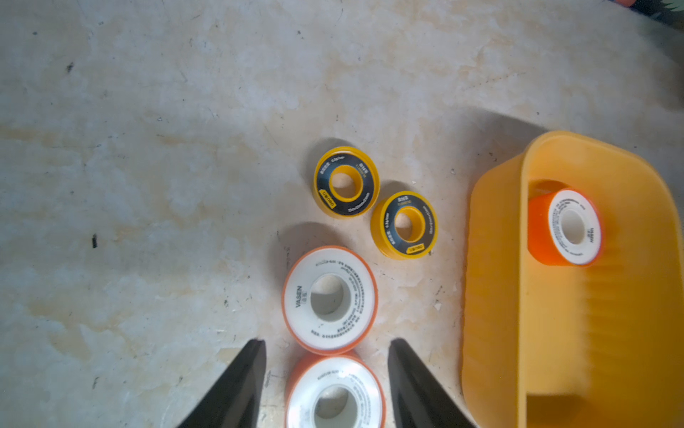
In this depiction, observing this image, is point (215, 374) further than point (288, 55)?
No

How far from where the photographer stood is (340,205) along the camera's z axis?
0.195 m

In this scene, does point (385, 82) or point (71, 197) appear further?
point (385, 82)

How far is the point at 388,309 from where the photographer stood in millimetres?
208

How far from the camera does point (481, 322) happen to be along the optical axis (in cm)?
18.6

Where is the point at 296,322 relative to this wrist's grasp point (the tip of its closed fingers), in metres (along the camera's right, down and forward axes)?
(-0.026, 0.021, 0.074)

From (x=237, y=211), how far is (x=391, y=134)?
15.6cm

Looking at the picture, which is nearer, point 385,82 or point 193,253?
point 193,253

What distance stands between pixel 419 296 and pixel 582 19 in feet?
1.376

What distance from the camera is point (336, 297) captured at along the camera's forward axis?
7.92 inches

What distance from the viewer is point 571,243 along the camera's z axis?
22.4 cm

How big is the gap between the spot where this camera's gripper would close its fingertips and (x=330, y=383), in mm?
96

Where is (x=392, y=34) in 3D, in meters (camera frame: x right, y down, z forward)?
(0.063, -0.177, 0.250)

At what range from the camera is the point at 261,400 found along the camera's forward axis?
0.209ft

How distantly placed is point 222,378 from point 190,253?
13.8 cm

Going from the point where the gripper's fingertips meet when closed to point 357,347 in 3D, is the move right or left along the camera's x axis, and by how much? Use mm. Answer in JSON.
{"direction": "right", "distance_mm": 20}

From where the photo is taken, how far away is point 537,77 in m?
0.285

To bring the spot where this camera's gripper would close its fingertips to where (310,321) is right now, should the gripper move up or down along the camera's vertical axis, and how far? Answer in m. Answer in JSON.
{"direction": "down", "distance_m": 0.022}

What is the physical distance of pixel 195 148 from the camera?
0.192 m

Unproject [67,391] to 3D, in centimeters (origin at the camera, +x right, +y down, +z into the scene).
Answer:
(-17.2, 10.7, 15.3)

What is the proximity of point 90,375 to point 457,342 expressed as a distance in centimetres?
27.8

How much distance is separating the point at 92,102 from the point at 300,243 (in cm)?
18.8

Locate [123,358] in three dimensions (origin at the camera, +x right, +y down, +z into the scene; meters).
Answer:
(-0.143, 0.092, 0.162)

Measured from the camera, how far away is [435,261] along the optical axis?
0.222m

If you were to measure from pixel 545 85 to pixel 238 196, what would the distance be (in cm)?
36.8
